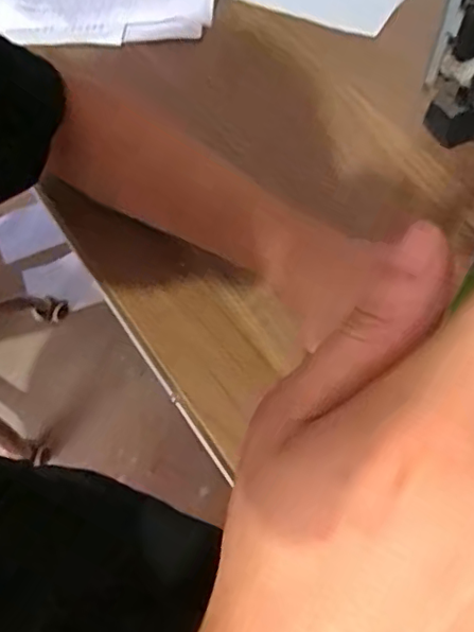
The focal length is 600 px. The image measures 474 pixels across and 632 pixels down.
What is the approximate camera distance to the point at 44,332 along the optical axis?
1.207m

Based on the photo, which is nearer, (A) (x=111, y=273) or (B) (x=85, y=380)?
(A) (x=111, y=273)

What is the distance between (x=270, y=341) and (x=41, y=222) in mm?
1056

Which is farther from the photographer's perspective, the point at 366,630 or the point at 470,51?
the point at 470,51

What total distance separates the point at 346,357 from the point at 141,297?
0.285m

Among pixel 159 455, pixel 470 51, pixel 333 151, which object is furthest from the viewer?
pixel 159 455

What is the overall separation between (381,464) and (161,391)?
105.6cm

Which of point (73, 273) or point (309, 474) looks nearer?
point (309, 474)

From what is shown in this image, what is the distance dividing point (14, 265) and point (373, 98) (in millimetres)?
1007

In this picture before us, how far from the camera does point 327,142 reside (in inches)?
18.96

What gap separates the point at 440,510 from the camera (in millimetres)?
116

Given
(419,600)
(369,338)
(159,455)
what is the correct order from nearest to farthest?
1. (419,600)
2. (369,338)
3. (159,455)

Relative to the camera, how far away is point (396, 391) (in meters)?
0.126

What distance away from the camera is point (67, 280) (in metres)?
1.384

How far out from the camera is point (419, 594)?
11.9 cm

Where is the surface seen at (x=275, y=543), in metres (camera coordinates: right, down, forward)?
(0.009, 0.053, 0.134)

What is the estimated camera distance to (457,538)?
0.379ft

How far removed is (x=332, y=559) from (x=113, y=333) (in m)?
1.103

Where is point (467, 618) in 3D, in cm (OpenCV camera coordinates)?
(4.7, 6.2, 11.9)

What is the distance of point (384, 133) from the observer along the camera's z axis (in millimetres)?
500

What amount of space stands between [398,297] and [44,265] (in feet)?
4.230

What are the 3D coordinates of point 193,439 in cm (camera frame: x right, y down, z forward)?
(-8.3, 23.6, 111.2)

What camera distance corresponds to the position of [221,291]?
41.7 cm
